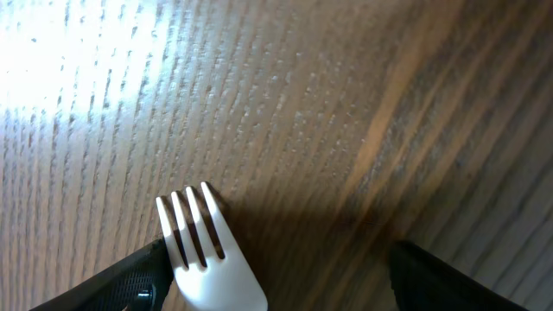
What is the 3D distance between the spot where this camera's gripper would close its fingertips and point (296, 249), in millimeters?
8

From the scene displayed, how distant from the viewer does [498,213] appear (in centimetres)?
9.1

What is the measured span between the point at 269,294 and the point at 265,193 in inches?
1.61

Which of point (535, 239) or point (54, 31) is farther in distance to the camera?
point (535, 239)

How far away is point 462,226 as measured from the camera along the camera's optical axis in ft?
0.304

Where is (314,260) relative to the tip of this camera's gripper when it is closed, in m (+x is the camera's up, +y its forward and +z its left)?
(-0.003, 0.002, -0.014)

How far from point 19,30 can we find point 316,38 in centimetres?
7.9

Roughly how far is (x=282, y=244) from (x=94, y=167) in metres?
0.065

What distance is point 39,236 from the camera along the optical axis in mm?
96

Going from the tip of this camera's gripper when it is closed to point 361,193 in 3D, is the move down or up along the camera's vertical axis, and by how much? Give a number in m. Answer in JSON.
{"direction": "up", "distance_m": 0.022}

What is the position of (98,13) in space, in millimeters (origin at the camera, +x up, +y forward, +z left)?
(37, 72, 47)

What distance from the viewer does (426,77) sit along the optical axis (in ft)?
0.252

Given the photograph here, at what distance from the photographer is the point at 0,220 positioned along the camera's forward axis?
0.308ft

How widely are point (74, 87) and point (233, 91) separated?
4.5cm

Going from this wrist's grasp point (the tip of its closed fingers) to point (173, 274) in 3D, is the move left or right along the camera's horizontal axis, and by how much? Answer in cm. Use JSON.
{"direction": "left", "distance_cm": 3.5}

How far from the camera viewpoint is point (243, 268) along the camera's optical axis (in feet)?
0.305

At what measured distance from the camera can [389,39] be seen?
7.4 cm

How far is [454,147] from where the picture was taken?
0.274ft

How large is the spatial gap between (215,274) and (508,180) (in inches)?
3.85

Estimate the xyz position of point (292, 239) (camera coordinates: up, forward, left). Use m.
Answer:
(-0.028, 0.095, -0.005)

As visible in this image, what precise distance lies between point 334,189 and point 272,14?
0.176ft

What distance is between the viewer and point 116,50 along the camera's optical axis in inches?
2.99

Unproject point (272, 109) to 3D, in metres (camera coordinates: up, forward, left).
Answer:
(0.013, 0.080, 0.002)
